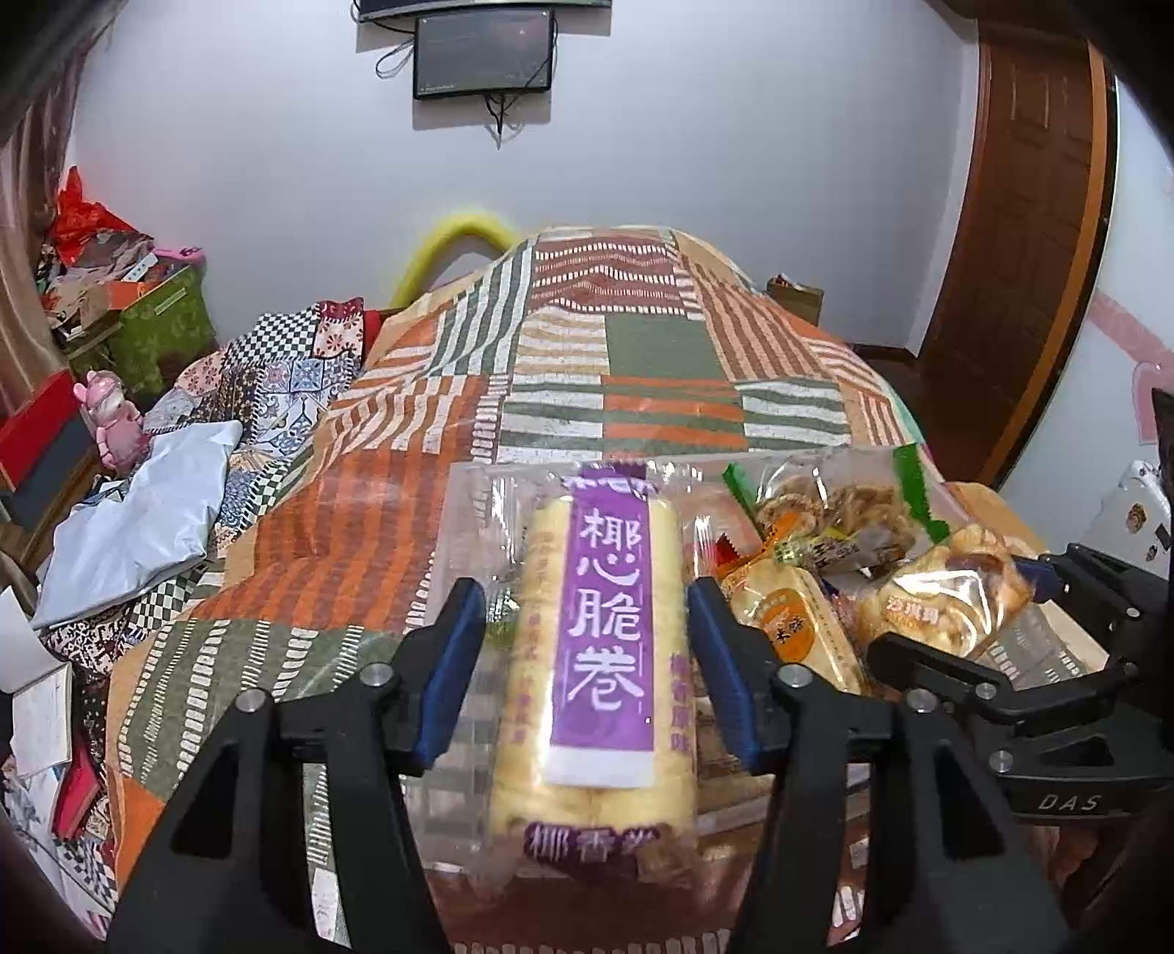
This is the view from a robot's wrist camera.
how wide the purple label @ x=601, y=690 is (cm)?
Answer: roughly 2.2 centimeters
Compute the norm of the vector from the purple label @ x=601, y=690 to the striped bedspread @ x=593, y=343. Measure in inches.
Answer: About 14.7 inches, straight-line.
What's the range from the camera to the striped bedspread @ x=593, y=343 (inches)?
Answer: Roughly 16.5 inches from the viewpoint.
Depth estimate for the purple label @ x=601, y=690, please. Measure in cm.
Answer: I'd estimate 8.8 centimeters.
